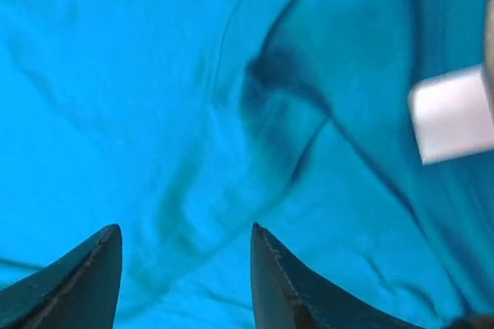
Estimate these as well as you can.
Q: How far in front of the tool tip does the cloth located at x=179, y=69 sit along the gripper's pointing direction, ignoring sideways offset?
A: 0.101 meters.
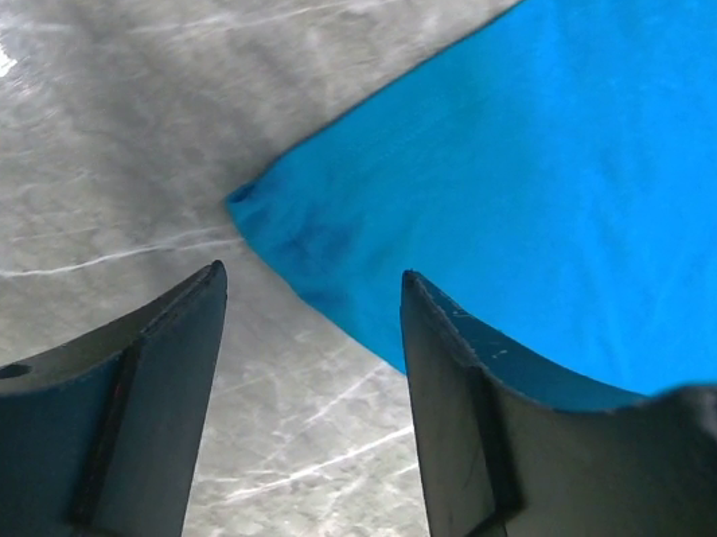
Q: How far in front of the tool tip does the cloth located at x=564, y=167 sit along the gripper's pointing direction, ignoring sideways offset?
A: 0.071 meters.
